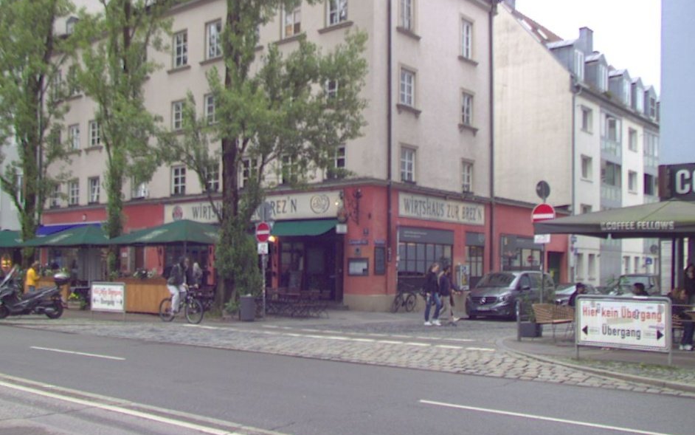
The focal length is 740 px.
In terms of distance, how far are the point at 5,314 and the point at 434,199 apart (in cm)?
1690

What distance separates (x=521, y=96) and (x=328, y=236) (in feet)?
66.6

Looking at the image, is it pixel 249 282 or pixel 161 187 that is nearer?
pixel 249 282

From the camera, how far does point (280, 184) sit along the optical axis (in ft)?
97.9

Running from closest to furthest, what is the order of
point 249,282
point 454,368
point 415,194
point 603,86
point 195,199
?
point 454,368, point 249,282, point 415,194, point 195,199, point 603,86

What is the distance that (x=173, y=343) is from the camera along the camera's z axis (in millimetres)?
16083

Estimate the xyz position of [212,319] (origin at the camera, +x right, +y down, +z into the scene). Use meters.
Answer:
(-4.13, 3.03, 22.24)

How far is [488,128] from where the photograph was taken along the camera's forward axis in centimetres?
3456

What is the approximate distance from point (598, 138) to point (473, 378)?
37.7 m

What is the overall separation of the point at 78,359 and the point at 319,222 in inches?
650

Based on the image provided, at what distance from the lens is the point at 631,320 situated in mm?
11707

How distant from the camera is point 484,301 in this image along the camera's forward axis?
26996 mm

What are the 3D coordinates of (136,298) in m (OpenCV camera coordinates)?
(-7.03, 2.62, 24.07)

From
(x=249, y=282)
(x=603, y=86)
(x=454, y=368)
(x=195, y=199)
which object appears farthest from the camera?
(x=603, y=86)

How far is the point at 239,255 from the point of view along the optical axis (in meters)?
22.5

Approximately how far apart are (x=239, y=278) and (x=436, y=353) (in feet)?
33.8

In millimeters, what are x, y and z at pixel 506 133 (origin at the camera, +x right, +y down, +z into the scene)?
(9253, -4771, 44093)

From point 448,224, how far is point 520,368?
1973cm

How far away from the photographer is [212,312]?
26468mm

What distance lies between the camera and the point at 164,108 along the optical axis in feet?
114

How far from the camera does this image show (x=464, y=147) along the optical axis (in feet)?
107

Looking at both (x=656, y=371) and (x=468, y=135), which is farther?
(x=468, y=135)

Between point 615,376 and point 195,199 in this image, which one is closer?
point 615,376
